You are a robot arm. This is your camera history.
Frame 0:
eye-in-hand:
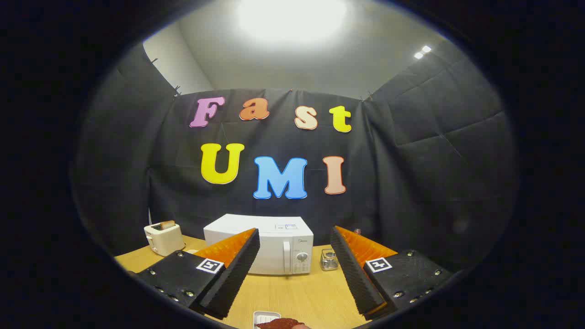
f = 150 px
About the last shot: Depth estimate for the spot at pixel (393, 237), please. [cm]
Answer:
62.6 cm
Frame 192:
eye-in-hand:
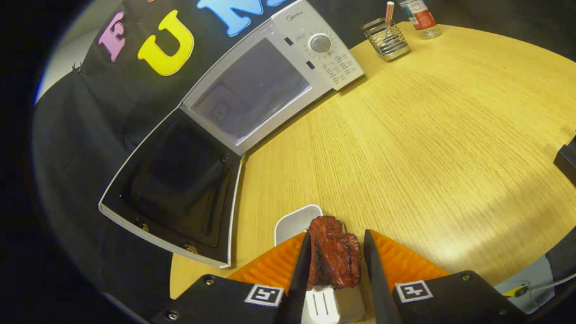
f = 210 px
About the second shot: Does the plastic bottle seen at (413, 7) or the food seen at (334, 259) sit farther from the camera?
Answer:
the plastic bottle
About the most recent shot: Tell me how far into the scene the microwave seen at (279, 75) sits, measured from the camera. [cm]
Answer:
39.9 cm
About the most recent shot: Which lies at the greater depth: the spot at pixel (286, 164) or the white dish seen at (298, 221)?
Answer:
the spot at pixel (286, 164)
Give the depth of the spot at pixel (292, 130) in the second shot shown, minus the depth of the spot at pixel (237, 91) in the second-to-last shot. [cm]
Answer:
-58.8 cm
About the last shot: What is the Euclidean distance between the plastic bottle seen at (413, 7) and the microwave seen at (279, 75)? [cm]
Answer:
35.0 cm
